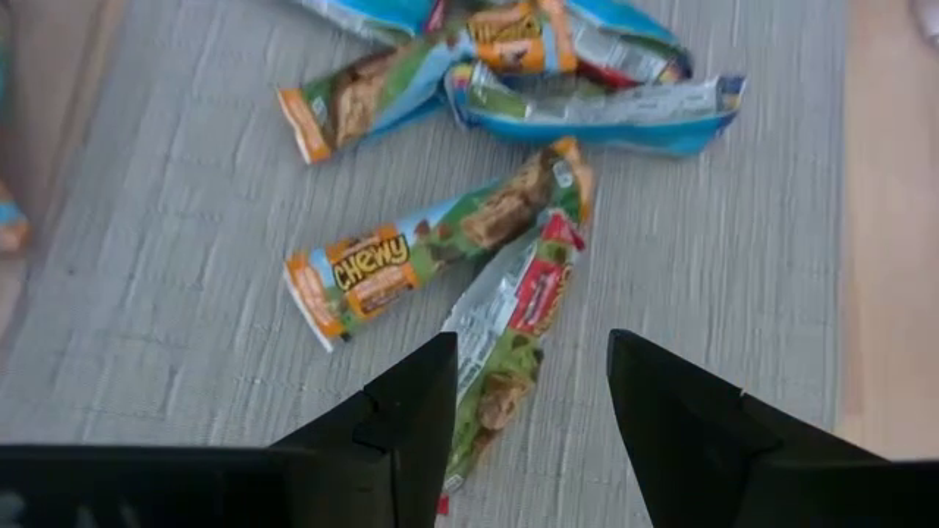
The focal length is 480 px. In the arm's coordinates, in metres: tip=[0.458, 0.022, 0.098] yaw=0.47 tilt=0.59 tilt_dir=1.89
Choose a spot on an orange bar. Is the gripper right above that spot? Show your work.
Orange bar: pixel (427, 250)
Spot straight below the gripper: (476, 365)
Offset right in the picture ≈ -0.021 m
Offset up in the picture ≈ 0.045 m
Picture right, in the arm's axes = (cos(yaw), sin(yaw)) = (cos(0.47), sin(0.47)) = (0.892, 0.453)
Picture up, in the arm's axes = (-sin(yaw), cos(yaw)) = (-0.453, 0.892)
Move = offset right · picture right + offset up · picture up = -0.021 · (0.892, 0.453) + 0.045 · (-0.453, 0.892) = (-0.039, 0.031) m
Target = tip + move = (0.458, 0.022) + (-0.039, 0.031) = (0.419, 0.053) m
Distance to move = √((-0.039)² + 0.031²) = 0.050 m
Lined up (within 0.02 m)? 0.050 ≥ 0.02, so no
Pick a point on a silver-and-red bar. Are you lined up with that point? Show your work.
Silver-and-red bar: pixel (514, 330)
Spot straight below the gripper: (476, 365)
Offset right in the picture ≈ 0.016 m
Offset up in the picture ≈ 0.013 m
Picture right, in the arm's axes = (cos(yaw), sin(yaw)) = (cos(0.47), sin(0.47)) = (0.892, 0.453)
Picture up, in the arm's axes = (-sin(yaw), cos(yaw)) = (-0.453, 0.892)
Move = offset right · picture right + offset up · picture up = 0.016 · (0.892, 0.453) + 0.013 · (-0.453, 0.892) = (0.008, 0.019) m
Target = tip + move = (0.458, 0.022) + (0.008, 0.019) = (0.466, 0.041) m
Distance to move = √(0.008² + 0.019²) = 0.021 m
Lined up (within 0.02 m)? 0.021 ≥ 0.02, so no
